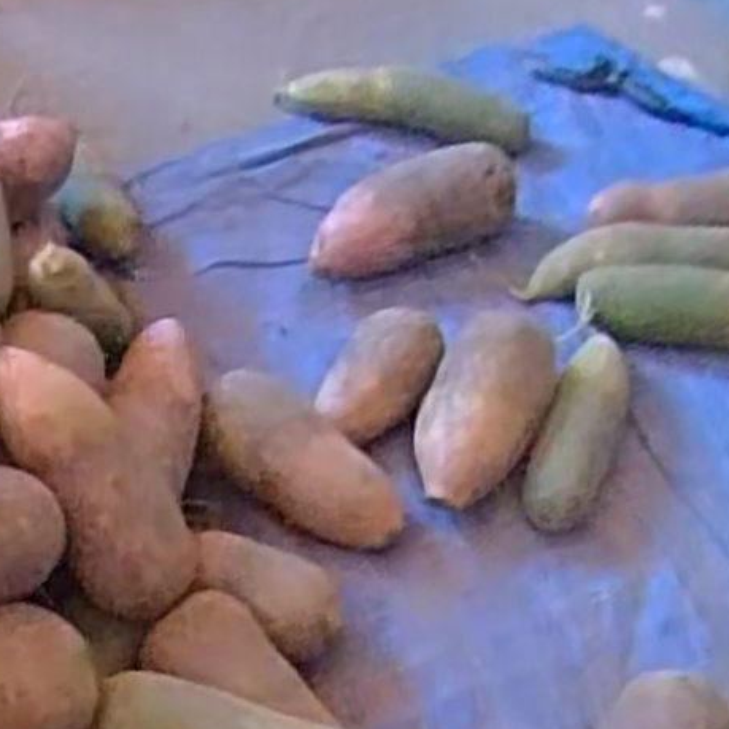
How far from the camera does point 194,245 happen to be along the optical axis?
40.01 inches

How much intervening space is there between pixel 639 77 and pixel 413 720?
672 millimetres

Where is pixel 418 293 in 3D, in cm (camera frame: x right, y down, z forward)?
(4.1, -5.5, 100.8)

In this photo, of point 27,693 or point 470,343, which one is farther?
point 470,343

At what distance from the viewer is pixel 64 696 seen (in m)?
0.61

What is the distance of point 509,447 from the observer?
85.0 cm

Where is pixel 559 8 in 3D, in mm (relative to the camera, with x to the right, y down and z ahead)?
(193, -356, 1330)

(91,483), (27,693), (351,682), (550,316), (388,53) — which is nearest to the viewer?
(27,693)

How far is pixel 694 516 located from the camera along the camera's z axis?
0.85 meters

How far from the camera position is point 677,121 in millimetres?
1150

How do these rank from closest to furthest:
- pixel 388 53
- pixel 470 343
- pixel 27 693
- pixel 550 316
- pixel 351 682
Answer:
pixel 27 693 → pixel 351 682 → pixel 470 343 → pixel 550 316 → pixel 388 53

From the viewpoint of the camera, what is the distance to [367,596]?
0.80 meters

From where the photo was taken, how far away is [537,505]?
2.747 ft

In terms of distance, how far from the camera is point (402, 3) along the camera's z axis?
1.25 meters

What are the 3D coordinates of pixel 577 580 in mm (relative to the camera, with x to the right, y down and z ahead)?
(136, 140, 826)

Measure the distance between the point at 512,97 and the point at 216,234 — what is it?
0.30 meters

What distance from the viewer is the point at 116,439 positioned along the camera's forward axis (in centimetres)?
67.5

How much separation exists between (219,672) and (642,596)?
285 mm

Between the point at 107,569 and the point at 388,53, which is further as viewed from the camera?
the point at 388,53

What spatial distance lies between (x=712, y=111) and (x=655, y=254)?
0.773ft

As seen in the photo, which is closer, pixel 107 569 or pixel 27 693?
pixel 27 693

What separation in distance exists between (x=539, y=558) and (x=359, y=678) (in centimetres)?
15.6

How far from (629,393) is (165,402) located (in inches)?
13.10
